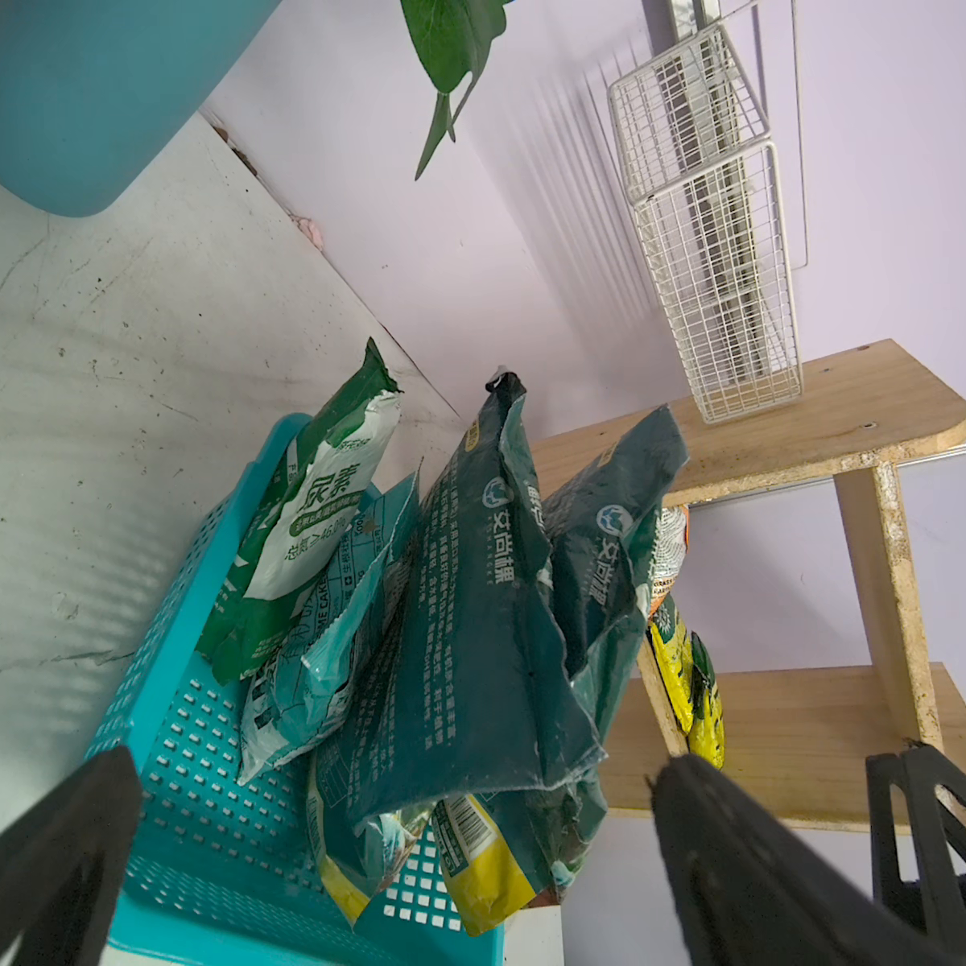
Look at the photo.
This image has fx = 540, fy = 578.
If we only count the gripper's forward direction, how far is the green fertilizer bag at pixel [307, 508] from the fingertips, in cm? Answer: 18.4 centimeters along the approach axis.
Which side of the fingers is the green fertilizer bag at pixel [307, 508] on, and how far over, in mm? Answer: Roughly 51 millimeters to the left for the green fertilizer bag at pixel [307, 508].
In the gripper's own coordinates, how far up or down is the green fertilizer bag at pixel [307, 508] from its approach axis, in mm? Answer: The gripper's vertical error to the green fertilizer bag at pixel [307, 508], expressed in its own frame, is 54 millimeters down.
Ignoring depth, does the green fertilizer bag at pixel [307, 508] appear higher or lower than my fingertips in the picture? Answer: In the picture, the green fertilizer bag at pixel [307, 508] appears higher than the fingertips.
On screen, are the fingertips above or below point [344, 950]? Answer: The fingertips appear above point [344, 950] in the camera image.
